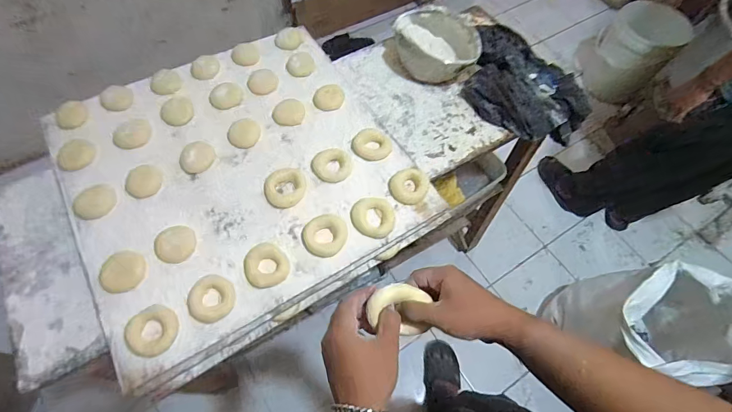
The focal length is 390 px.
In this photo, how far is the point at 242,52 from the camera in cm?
87.4

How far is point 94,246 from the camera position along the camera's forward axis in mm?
654

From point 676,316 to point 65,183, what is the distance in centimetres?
168.0

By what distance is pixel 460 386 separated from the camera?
131.9 cm

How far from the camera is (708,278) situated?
110.5 centimetres

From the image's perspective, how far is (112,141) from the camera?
0.737m

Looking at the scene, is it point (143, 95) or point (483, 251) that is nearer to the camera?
point (143, 95)

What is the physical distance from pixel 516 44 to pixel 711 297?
918 millimetres

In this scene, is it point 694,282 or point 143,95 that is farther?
point 694,282

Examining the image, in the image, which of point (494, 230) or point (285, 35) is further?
point (494, 230)

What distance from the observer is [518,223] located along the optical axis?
166.1cm

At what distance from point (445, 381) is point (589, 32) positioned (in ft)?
7.025

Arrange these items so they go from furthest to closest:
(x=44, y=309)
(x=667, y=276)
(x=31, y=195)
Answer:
(x=667, y=276)
(x=31, y=195)
(x=44, y=309)

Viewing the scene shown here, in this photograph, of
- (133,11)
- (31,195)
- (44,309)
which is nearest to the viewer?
(44,309)

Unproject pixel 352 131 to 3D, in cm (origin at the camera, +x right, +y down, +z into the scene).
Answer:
(-2.8, -15.0, 77.9)

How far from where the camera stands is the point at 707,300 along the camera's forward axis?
1127 millimetres

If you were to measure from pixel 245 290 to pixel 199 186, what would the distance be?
0.735ft

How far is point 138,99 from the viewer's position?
30.96 inches

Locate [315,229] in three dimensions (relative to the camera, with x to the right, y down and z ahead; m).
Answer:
(-0.088, 0.041, 0.670)

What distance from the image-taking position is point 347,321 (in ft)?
1.344

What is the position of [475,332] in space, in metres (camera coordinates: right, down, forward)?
(0.115, 0.132, 0.408)

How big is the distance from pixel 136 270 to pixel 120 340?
10.8 cm

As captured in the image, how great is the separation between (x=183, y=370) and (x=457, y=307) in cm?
42.2
